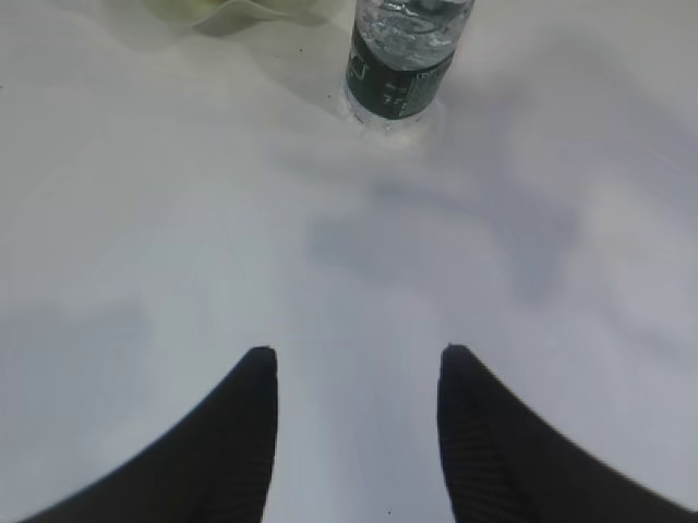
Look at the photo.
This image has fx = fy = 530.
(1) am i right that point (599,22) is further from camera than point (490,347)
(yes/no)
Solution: yes
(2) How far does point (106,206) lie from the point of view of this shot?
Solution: 13.1 in
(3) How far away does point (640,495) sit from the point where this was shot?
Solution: 2.6 in
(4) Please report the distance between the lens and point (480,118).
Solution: 14.9 in
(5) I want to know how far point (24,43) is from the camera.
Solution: 14.0 in
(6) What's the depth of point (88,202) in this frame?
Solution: 13.1 in
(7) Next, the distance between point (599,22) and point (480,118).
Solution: 5.1 in
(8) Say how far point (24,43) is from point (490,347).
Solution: 14.2 in
